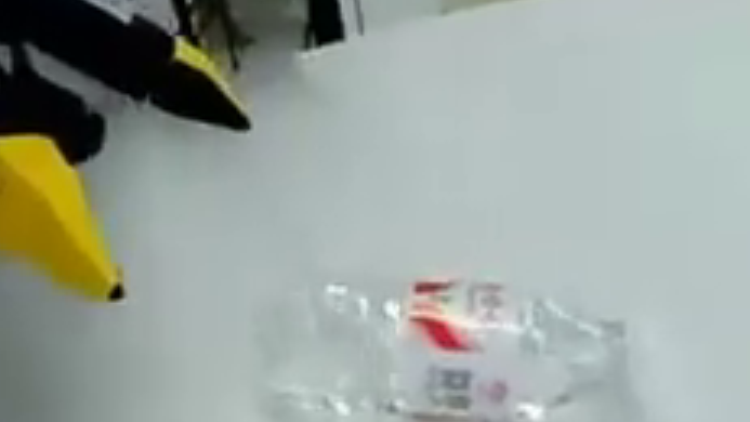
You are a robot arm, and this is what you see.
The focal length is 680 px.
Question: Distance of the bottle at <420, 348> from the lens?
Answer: approx. 0.279 m

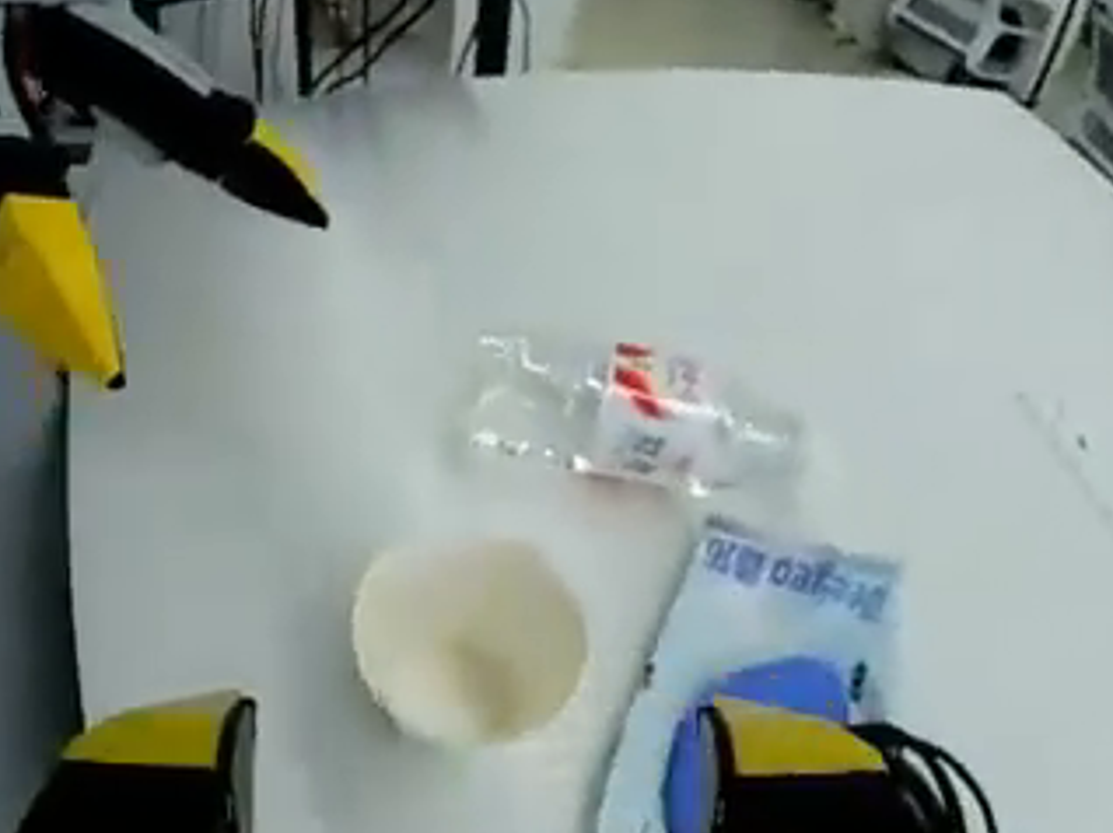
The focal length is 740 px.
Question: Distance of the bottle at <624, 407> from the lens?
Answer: approx. 0.305 m

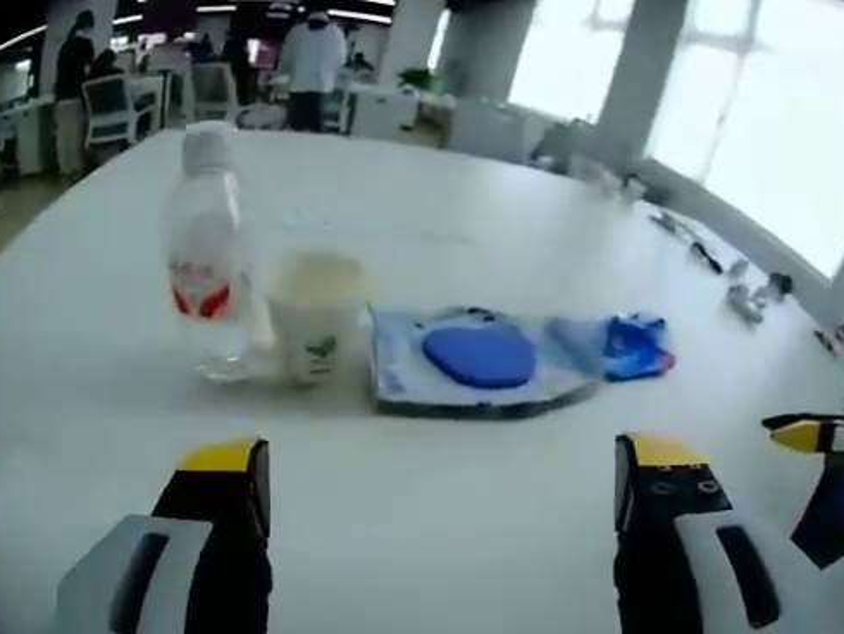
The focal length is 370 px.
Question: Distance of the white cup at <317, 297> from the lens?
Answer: approx. 0.222 m

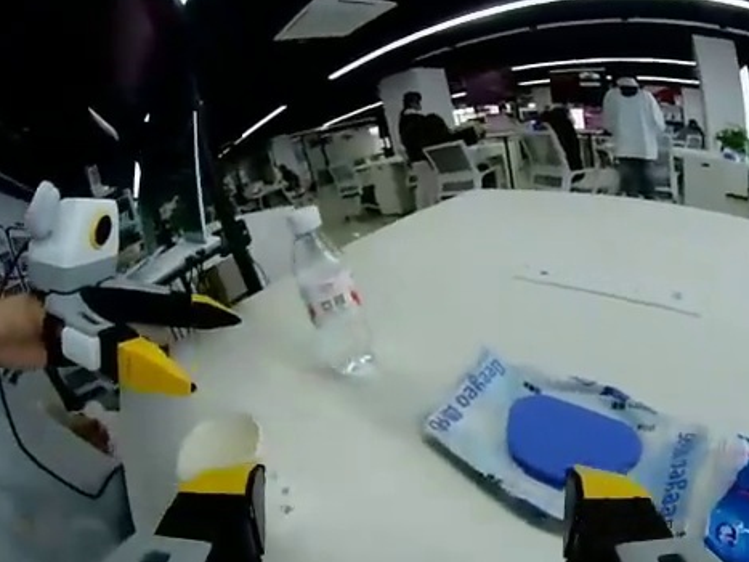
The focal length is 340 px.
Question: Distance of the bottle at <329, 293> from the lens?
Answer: approx. 0.312 m

